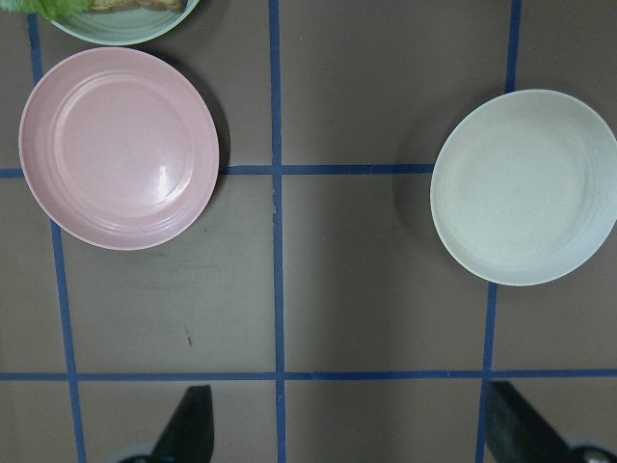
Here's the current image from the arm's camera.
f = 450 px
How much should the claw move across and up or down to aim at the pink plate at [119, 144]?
217 millimetres left; 115 millimetres up.
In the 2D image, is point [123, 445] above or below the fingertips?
Below.
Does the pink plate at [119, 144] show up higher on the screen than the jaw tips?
Yes.
